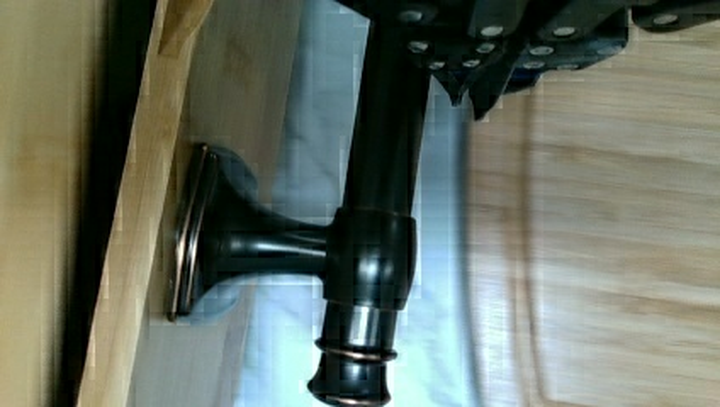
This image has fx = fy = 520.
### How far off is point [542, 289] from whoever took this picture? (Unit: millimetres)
around 222 millimetres

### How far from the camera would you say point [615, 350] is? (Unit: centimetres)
around 21.7 centimetres

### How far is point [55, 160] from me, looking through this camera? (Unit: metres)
around 0.118 metres

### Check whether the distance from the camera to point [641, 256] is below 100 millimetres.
no

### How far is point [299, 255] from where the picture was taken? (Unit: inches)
around 4.7 inches

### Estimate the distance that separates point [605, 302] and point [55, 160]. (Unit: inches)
around 8.0 inches

